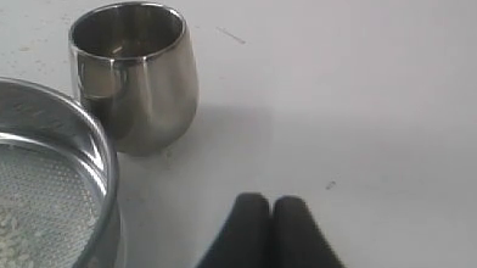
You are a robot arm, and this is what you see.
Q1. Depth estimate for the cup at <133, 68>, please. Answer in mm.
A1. 342 millimetres

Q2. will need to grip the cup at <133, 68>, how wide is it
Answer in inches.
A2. 2.9 inches

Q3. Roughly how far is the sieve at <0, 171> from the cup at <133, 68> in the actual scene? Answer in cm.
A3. 12.1 centimetres

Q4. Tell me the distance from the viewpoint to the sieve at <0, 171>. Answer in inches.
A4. 15.1 inches

